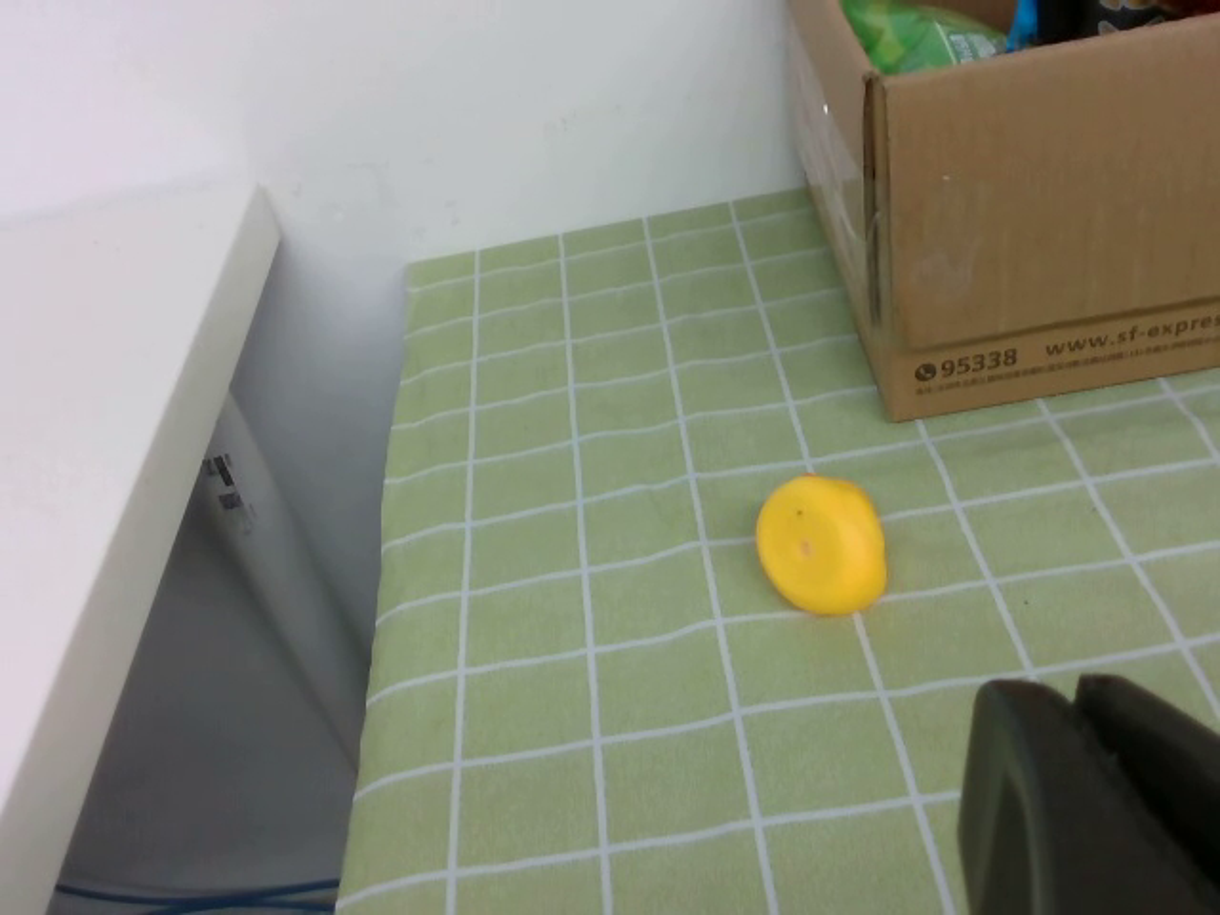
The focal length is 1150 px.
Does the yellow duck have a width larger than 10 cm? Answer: No.
